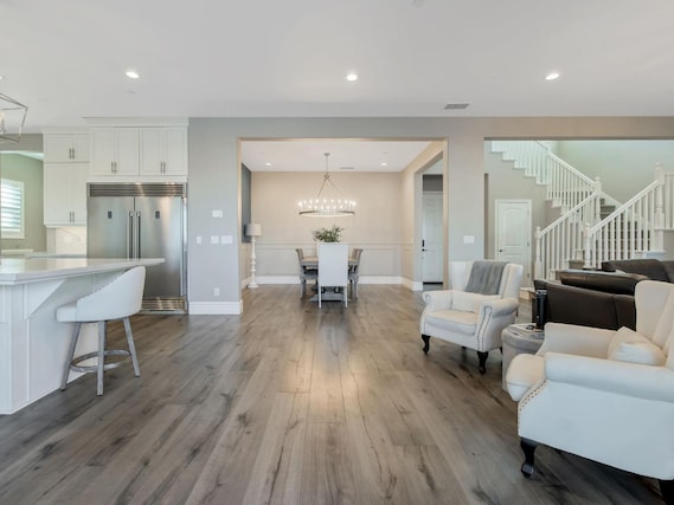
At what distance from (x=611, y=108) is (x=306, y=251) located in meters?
6.35

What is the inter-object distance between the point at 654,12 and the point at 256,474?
4293 mm

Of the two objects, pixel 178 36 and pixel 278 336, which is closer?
pixel 178 36

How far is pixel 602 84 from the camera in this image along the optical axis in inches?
160

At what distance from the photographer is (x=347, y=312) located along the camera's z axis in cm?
531

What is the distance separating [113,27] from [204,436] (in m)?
3.33

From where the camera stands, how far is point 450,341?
125 inches

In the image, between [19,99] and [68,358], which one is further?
[19,99]

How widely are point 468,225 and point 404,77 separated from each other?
2316mm

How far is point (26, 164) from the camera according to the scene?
6.66 metres

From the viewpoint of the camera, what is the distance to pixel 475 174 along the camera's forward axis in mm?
5087

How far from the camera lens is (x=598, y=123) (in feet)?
16.8

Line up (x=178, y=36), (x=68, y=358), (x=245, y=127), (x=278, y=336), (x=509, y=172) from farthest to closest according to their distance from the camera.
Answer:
(x=509, y=172) → (x=245, y=127) → (x=278, y=336) → (x=178, y=36) → (x=68, y=358)

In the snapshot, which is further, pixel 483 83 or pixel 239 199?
pixel 239 199

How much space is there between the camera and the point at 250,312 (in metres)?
5.23

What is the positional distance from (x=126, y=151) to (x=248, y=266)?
4.09m

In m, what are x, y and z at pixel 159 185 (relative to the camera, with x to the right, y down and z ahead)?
(-2.64, -1.00, 4.98)

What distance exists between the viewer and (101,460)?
165 cm

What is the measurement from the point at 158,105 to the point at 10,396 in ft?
12.3

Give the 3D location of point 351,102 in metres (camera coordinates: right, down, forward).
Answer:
(0.18, -1.94, 4.45)

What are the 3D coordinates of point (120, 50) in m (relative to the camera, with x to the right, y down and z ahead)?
(-2.07, -1.93, 3.19)

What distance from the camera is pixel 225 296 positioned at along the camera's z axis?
5.04 metres

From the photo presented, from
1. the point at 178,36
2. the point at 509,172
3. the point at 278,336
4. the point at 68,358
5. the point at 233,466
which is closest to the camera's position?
the point at 233,466
